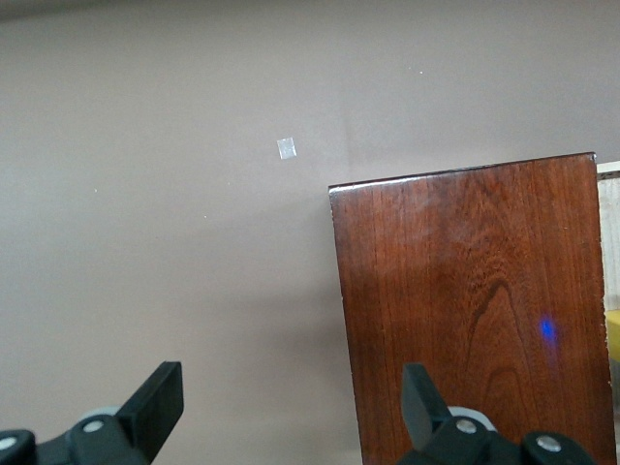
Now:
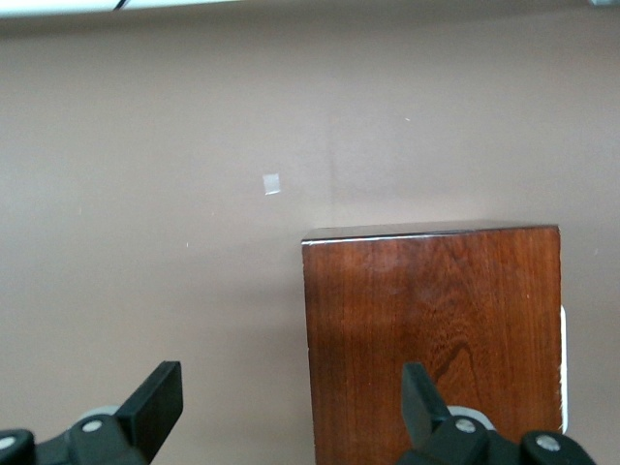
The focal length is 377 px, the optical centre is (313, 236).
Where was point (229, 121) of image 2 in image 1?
[239, 88]
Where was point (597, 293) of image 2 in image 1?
out of view
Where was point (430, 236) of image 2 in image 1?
[460, 173]
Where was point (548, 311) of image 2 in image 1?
[588, 241]
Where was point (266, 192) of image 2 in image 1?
[282, 157]
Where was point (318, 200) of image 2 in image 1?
[335, 161]
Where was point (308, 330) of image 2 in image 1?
[341, 279]
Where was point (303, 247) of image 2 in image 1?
[330, 195]
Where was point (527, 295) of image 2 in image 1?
[565, 227]
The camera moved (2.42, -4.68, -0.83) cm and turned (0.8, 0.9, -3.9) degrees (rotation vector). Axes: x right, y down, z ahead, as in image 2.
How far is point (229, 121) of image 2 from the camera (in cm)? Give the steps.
Same point in image 1: (239, 88)
Lens distortion: small
Without the rotation = (239, 88) rotated by (-0.8, -0.9, 3.9) degrees = (243, 89)
Parallax in y = 89 - 121 = -32 px
Pixels from centre = 89 - 236 = -147 px
Depth = (focal length * move down - pixels from centre * move ahead) / parallax = (377 * (-4.68) - (-147) * (-0.83)) / (-32) = (-1764.36 - 122.01) / (-32) = -1886.37 / (-32) = 58.9 cm
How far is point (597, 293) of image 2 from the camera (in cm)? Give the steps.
Same point in image 1: out of view, so can't triangulate
Depth by eye ~ 57.1 cm
